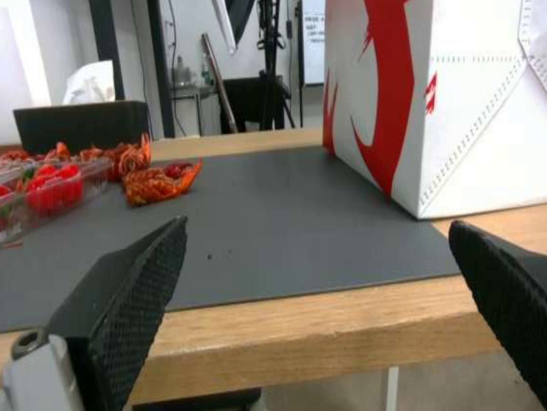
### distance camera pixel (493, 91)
245 mm

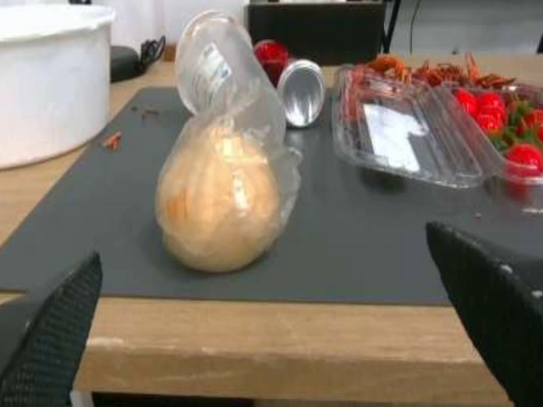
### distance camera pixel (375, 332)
199 mm

